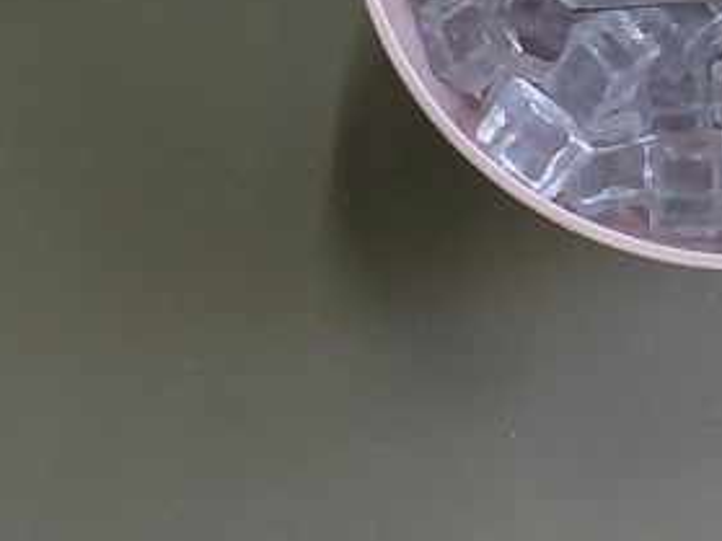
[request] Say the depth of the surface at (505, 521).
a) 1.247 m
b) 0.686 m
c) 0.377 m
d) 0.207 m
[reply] c)
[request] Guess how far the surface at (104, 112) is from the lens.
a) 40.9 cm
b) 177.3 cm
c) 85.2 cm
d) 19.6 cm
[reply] a)
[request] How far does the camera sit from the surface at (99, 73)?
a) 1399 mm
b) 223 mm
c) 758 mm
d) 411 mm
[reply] d)
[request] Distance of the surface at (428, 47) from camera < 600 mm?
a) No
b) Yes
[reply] b)
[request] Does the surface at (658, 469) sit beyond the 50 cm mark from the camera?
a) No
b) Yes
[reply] a)
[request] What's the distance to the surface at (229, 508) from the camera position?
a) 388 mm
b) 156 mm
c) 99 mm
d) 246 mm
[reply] a)
